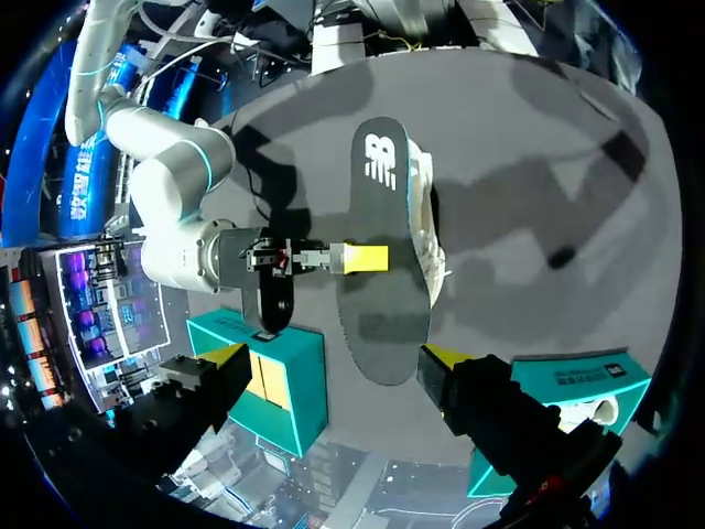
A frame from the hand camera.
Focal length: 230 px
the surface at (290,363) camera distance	0.388 metres
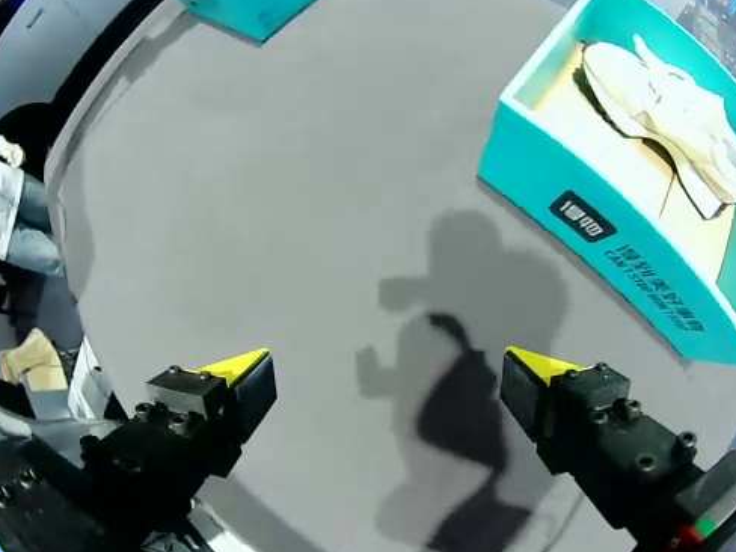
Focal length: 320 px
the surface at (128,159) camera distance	0.439 metres
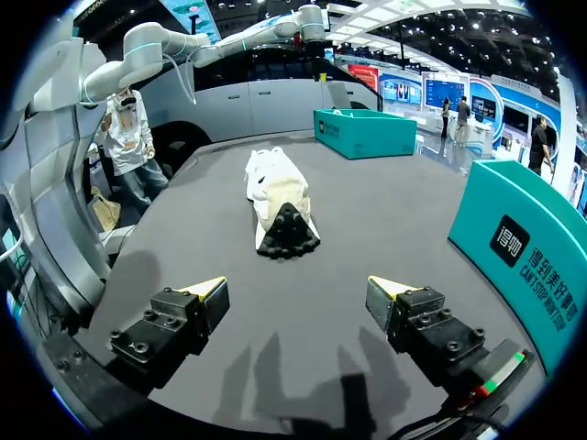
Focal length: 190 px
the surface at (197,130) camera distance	2.222 metres
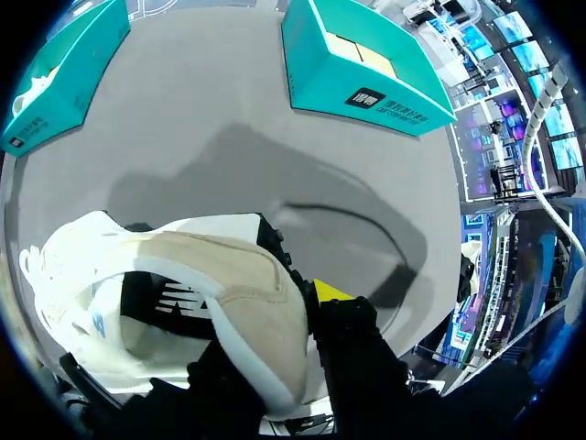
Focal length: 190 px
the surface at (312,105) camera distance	0.297 metres
